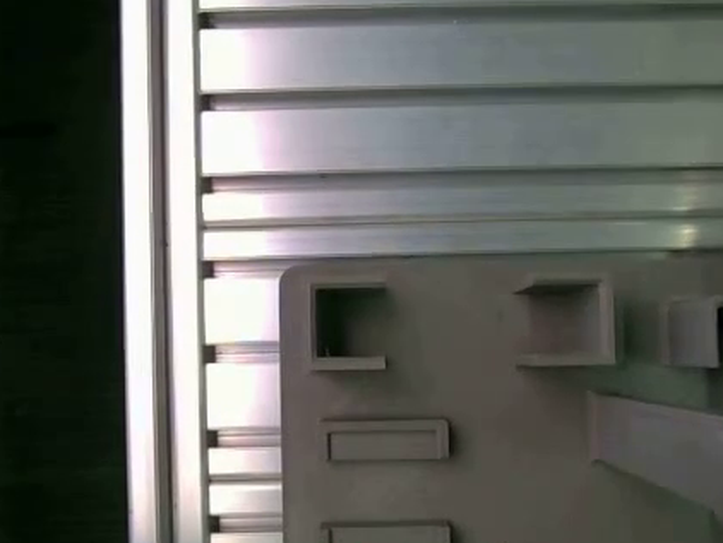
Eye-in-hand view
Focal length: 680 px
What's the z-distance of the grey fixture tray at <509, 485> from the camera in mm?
304 millimeters.
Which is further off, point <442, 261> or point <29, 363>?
Point <29, 363>.
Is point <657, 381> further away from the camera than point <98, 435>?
No.
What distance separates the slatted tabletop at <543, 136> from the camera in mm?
328 millimeters.
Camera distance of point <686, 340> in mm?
289 millimeters.
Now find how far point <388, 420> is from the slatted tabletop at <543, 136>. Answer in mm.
154 millimeters.
